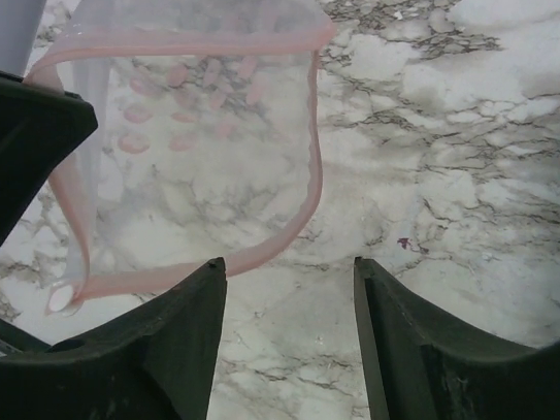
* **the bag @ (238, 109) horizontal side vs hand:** left
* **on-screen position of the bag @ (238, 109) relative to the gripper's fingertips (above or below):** above
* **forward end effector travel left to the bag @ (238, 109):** 25.2 cm
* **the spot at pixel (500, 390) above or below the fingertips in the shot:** below
